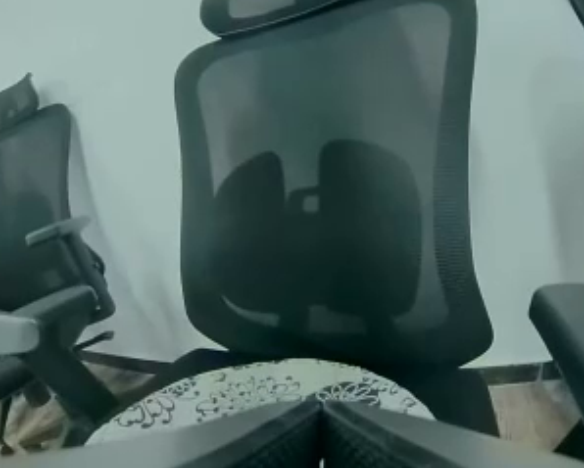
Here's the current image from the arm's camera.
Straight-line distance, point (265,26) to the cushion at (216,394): 0.572 meters.
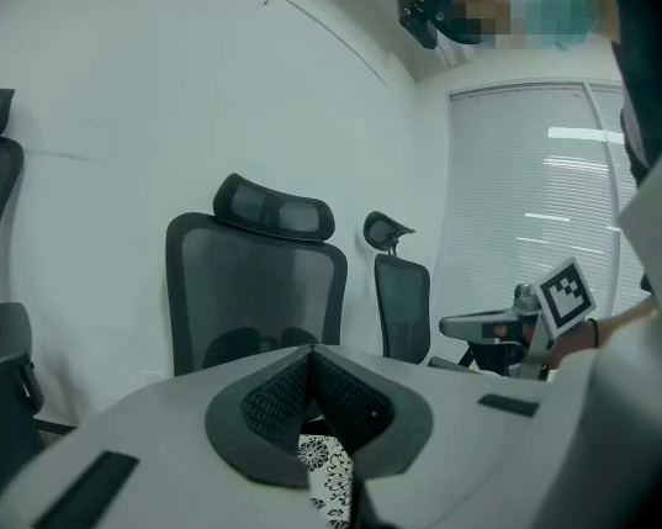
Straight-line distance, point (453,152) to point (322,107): 0.981 meters.
